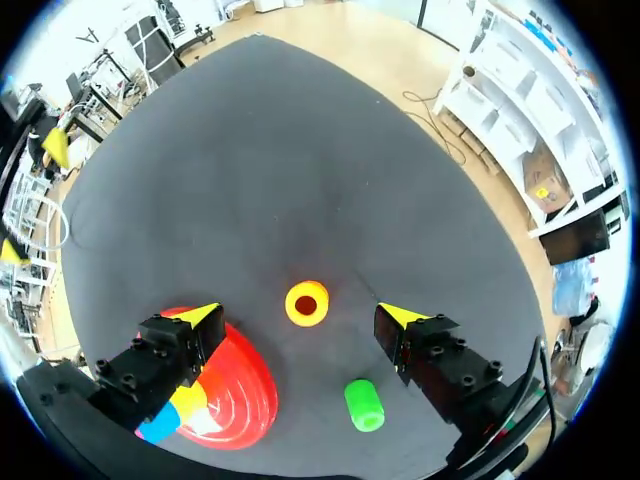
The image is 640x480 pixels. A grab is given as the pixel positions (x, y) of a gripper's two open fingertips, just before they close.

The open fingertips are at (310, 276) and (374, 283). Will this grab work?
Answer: No

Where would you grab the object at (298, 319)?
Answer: [[283, 282], [335, 319]]

